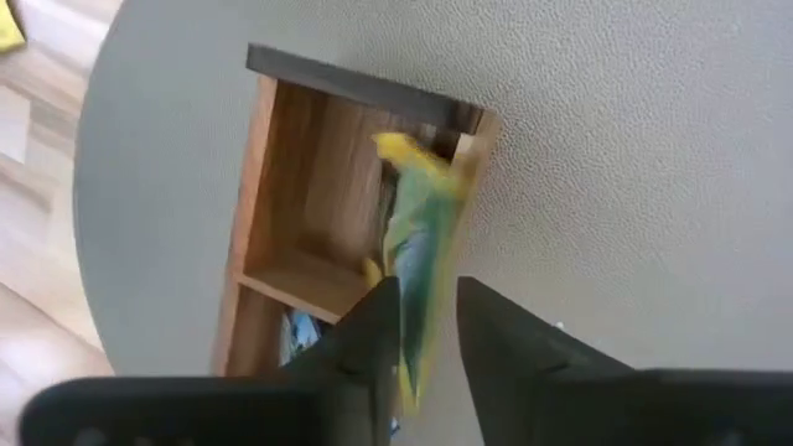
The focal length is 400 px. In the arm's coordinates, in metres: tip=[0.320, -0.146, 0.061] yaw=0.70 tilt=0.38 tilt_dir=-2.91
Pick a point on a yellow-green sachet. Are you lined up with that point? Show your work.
Yellow-green sachet: at (421, 248)
Spot straight below the gripper: (449, 269)
Error right in the picture ≈ -0.008 m
Error up in the picture ≈ 0.007 m
Picture right, in the arm's axes = (cos(yaw), sin(yaw)) = (cos(0.70), sin(0.70)) = (0.765, 0.644)
Picture up, in the arm's axes = (-sin(yaw), cos(yaw)) = (-0.644, 0.765)
Move = error right · picture right + error up · picture up = -0.008 · (0.765, 0.644) + 0.007 · (-0.644, 0.765) = (-0.011, 0.000) m
New position = tip + move = (0.320, -0.146) + (-0.011, 0.000) = (0.309, -0.146) m
Length of the move = √((-0.011)² + 0.000²) = 0.011 m
Lined up (within 0.02 m)? 0.011 < 0.02, so yes
